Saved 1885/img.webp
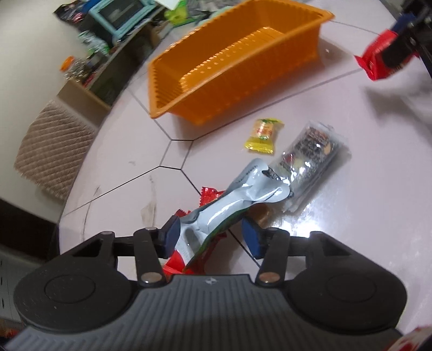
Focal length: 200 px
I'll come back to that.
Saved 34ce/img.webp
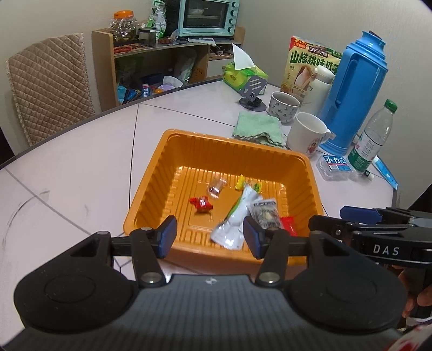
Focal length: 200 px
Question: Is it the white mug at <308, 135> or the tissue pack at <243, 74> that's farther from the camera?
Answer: The tissue pack

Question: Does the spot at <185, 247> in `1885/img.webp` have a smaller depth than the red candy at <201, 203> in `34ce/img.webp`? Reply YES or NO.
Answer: YES

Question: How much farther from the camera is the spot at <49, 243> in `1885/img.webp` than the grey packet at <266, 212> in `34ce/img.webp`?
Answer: 1765 mm

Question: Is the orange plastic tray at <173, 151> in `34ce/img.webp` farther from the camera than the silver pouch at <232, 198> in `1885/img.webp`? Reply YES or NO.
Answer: YES

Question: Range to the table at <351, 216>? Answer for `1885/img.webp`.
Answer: 136 mm

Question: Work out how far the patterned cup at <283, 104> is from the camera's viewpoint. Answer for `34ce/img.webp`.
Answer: 492 mm

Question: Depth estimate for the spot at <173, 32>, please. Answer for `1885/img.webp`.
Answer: 624 mm

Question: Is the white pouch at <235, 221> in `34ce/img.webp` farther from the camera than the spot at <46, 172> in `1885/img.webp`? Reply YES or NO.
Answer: NO

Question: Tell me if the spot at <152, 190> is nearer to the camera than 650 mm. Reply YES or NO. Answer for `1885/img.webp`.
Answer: YES

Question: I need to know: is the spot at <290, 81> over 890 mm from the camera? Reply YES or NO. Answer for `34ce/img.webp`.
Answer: NO

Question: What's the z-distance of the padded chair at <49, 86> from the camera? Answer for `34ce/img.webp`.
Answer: 682 mm

